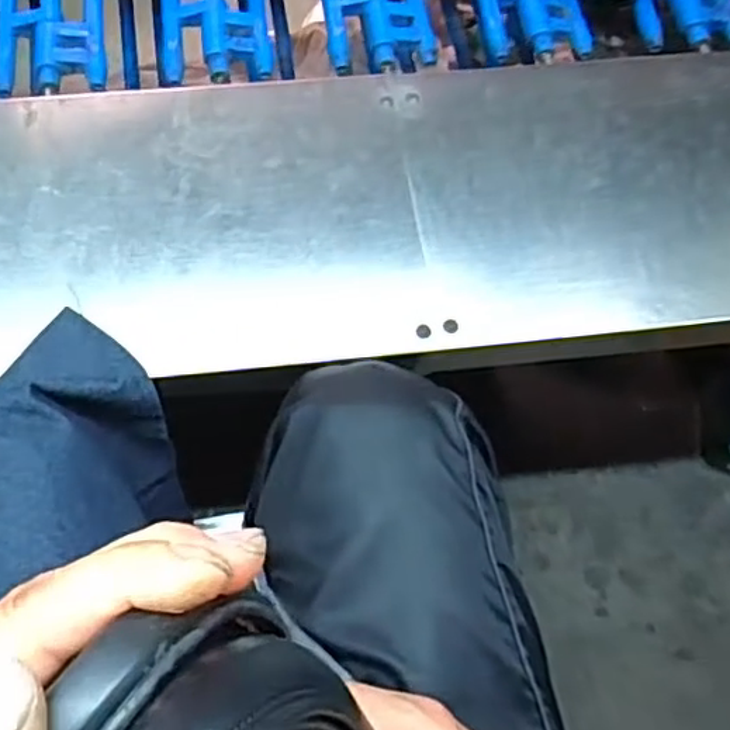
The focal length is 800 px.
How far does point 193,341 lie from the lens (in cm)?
54.1

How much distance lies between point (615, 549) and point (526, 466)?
23.6cm

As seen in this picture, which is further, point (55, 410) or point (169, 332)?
point (169, 332)

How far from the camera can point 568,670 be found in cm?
130.8

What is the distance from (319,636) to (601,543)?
0.953 meters

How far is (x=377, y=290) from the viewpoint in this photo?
1.865 feet

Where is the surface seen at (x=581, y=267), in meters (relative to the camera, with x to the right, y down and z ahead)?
(0.156, -0.073, 0.598)

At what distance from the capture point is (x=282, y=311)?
1.821ft

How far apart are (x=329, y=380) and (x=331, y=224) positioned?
129 millimetres

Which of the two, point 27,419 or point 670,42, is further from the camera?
point 670,42

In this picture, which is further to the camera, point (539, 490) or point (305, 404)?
point (539, 490)

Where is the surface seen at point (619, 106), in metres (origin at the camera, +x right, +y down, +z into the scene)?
(0.203, -0.210, 0.649)

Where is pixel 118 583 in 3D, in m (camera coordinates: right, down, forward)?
(-0.056, 0.048, 0.182)

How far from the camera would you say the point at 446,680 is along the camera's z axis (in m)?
0.454

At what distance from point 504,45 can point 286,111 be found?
224 millimetres

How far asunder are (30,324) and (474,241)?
1.050 feet

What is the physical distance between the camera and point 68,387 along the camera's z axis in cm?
49.2

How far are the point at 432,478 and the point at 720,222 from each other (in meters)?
0.328

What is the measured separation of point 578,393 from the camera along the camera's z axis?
1.483 metres

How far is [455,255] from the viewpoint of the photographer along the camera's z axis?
58.5cm

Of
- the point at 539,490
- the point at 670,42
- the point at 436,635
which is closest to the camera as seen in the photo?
the point at 436,635

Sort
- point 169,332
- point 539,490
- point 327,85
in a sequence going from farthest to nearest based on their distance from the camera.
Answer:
point 539,490, point 327,85, point 169,332

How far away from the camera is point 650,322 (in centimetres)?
60.8
